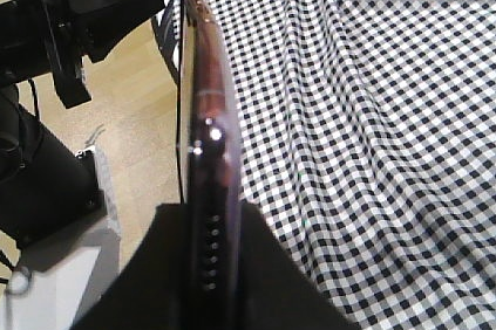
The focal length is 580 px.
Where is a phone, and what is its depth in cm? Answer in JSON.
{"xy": [208, 114], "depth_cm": 10.5}
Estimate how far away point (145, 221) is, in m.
1.55
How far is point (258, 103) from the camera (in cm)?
93.8
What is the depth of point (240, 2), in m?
1.12
